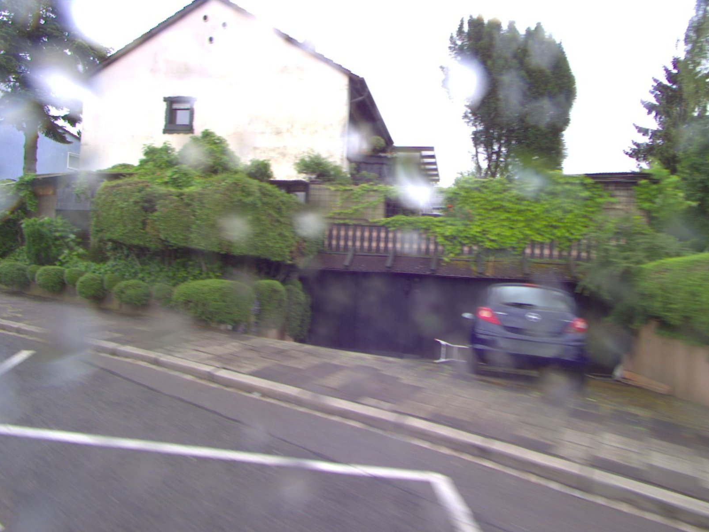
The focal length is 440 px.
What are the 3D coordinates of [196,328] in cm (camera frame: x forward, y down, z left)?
(800, 108, 280)

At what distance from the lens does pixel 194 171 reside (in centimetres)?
1013

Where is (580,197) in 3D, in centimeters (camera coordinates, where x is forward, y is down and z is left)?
(1020, -158, -544)

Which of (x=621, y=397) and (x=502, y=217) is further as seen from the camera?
(x=502, y=217)

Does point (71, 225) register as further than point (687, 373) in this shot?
Yes

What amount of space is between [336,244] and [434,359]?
3814 millimetres

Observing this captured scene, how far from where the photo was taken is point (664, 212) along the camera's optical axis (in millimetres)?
9418

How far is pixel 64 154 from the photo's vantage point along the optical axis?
143 feet

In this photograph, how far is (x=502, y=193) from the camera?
10551 millimetres

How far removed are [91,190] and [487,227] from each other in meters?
9.42

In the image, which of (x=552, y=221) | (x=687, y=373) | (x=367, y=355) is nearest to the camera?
(x=687, y=373)

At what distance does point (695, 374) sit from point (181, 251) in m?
9.60

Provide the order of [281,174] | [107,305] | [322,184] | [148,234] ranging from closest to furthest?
[148,234], [107,305], [322,184], [281,174]

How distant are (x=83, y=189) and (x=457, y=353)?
9480mm

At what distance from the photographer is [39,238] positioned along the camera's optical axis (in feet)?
31.7

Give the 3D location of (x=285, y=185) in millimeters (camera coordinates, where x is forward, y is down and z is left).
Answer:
(11695, -2030, 1807)

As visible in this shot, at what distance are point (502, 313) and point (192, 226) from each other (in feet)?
19.0

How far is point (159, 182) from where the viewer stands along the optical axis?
30.1 ft

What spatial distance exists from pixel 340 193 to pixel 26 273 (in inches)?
280

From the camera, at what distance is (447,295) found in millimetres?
10927

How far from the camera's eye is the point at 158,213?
8486mm

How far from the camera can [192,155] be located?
33.5ft

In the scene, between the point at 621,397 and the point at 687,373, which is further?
the point at 687,373
